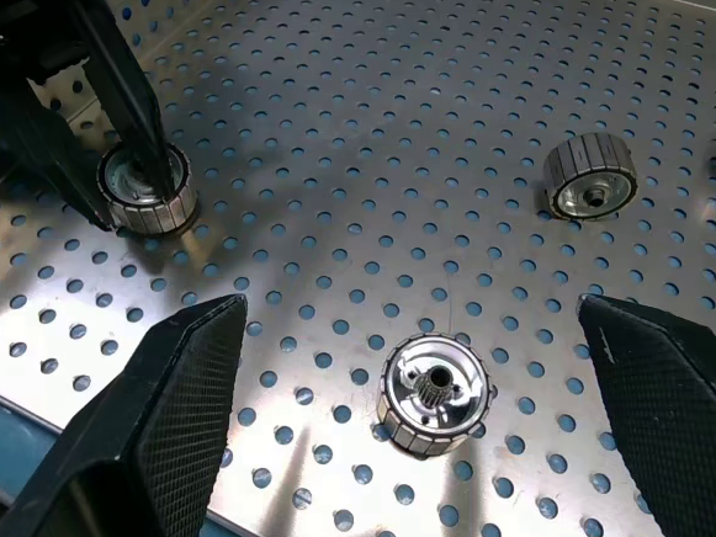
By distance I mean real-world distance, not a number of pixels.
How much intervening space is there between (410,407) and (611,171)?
135 mm

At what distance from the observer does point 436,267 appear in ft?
0.705

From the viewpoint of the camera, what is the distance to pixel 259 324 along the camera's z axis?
199 mm

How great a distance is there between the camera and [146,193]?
20.1 centimetres

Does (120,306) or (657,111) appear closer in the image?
(120,306)

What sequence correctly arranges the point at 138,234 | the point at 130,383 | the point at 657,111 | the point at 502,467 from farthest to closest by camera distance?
the point at 657,111 > the point at 138,234 > the point at 502,467 > the point at 130,383

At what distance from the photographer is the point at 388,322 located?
20.0cm

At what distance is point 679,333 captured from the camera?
0.076m

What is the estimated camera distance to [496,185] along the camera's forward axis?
0.790 feet

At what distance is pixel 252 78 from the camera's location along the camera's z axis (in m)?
0.272

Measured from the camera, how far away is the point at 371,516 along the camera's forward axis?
163 mm

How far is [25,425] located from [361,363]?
0.126 m

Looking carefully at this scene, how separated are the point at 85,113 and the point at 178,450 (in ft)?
0.830

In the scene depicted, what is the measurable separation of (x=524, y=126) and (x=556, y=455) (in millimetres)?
172

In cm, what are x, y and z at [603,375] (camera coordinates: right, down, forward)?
(4.8, 2.1, 9.5)

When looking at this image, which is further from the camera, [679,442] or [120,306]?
[120,306]

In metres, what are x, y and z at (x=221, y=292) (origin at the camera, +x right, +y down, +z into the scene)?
(-0.057, 0.010, 0.202)

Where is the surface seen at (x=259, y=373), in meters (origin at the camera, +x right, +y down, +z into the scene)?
(-0.038, 0.040, 0.186)

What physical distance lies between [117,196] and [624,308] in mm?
185

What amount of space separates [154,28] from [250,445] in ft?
0.810

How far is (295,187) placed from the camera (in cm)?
23.3

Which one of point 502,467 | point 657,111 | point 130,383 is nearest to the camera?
point 130,383

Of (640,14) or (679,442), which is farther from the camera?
(640,14)
